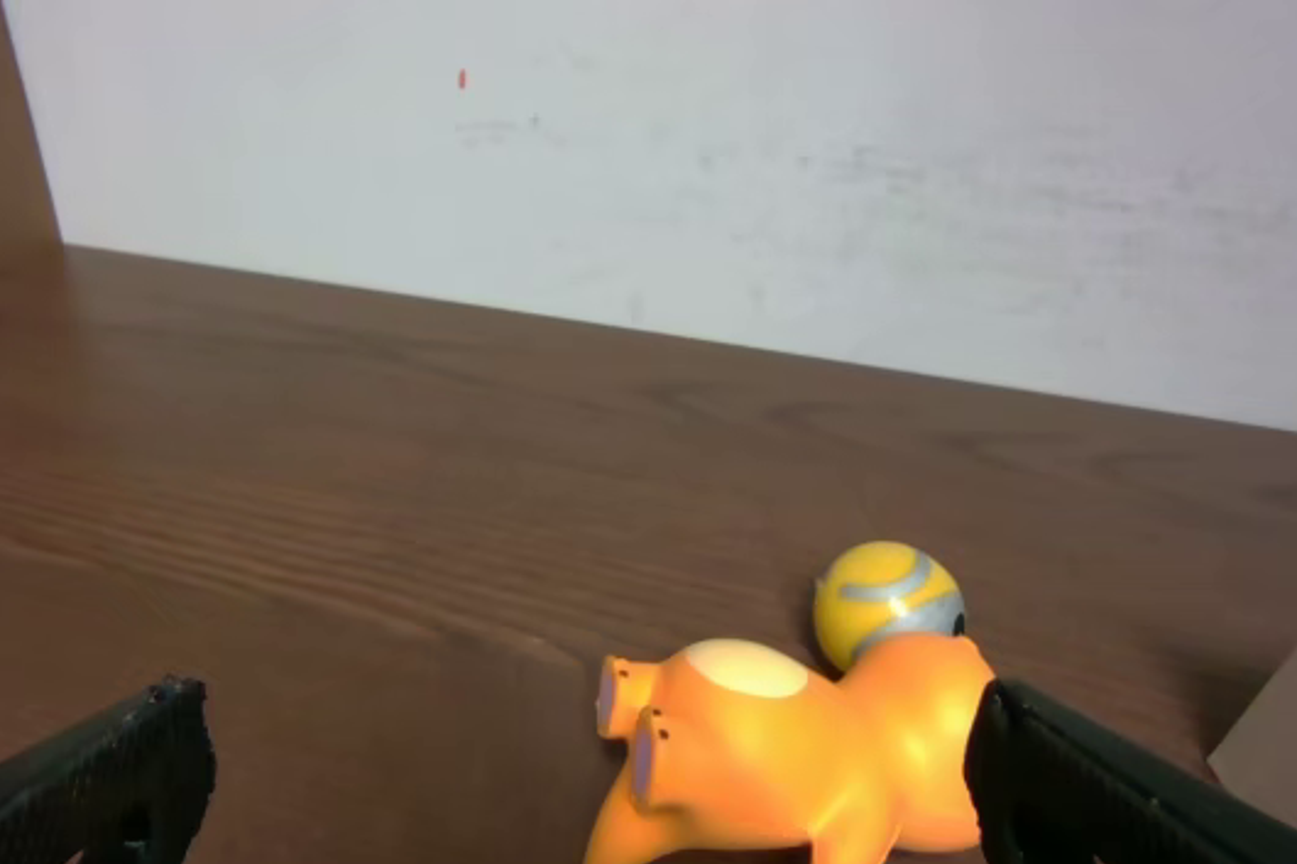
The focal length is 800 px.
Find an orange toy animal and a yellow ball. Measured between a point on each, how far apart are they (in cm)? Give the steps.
Orange toy animal: pixel (781, 759), depth ≈ 22.0 cm
Yellow ball: pixel (884, 588), depth ≈ 30.2 cm
Gap in the image plane ≈ 6.8 cm
Depth gap = 30.2 - 22.0 = 8.2 cm
Distance = √(gap in the image plane² + depth gap²) = √(6.8² + 8.2²) = 10.7 cm
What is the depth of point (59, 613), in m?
0.322
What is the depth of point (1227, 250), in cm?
51.7
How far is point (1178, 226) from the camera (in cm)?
51.3
